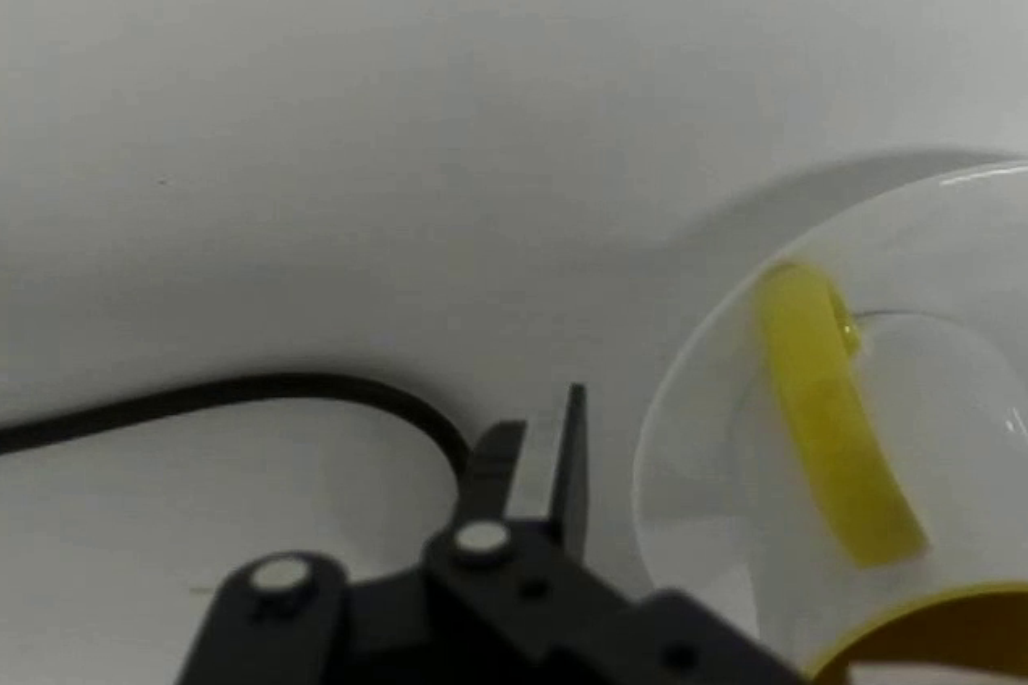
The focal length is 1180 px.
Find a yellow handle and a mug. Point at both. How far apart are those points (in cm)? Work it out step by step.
Yellow handle: pixel (805, 325), depth ≈ 23.6 cm
Mug: pixel (928, 546), depth ≈ 21.9 cm
Gap in the image plane ≈ 4.6 cm
Depth gap = 23.6 - 21.9 = 1.7 cm
Distance = √(gap in the image plane² + depth gap²) = √(4.6² + 1.7²) = 4.9 cm
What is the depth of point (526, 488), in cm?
13.0
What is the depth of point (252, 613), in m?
0.102
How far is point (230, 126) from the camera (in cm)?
26.0
